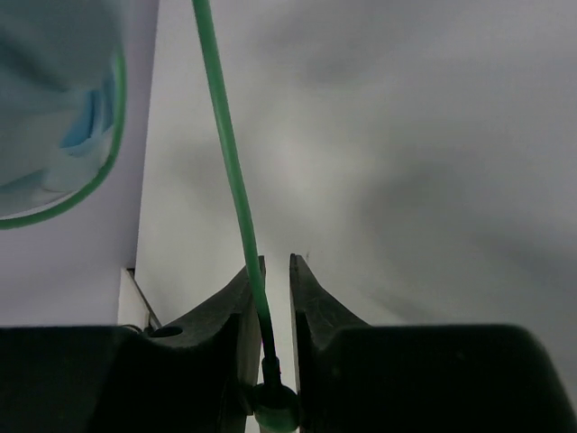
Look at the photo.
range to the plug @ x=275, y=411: 4 in
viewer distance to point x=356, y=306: 7 in
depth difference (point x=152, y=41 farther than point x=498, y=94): 18 in
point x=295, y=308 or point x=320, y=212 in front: point x=295, y=308
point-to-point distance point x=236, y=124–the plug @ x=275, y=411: 10 in
